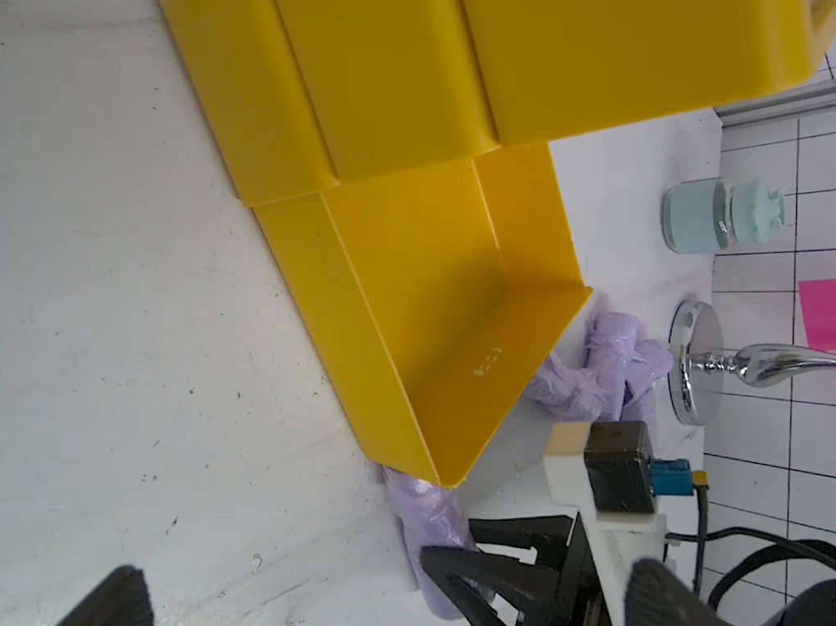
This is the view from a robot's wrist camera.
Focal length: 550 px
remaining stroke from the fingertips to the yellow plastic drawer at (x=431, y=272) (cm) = 26.6
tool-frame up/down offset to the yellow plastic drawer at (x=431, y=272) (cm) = 7.9 down
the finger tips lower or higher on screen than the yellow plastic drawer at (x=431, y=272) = lower
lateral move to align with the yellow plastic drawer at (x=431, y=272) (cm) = 4.0 to the right
